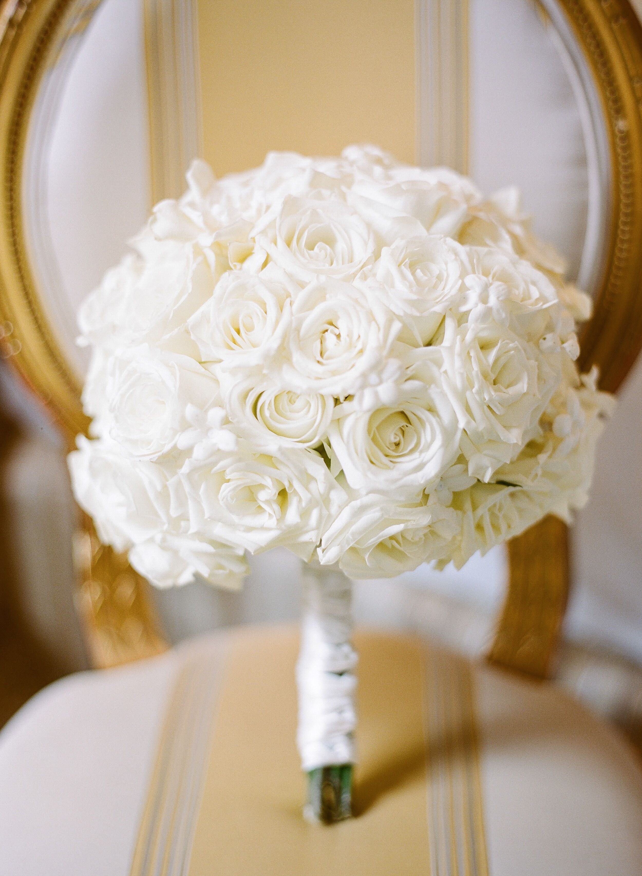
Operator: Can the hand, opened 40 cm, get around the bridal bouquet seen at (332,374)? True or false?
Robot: true
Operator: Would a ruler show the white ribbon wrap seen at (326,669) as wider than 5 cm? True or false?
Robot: false
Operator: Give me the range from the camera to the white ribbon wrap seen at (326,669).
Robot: ~52.4 cm
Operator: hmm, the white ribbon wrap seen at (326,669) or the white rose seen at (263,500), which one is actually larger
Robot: the white ribbon wrap
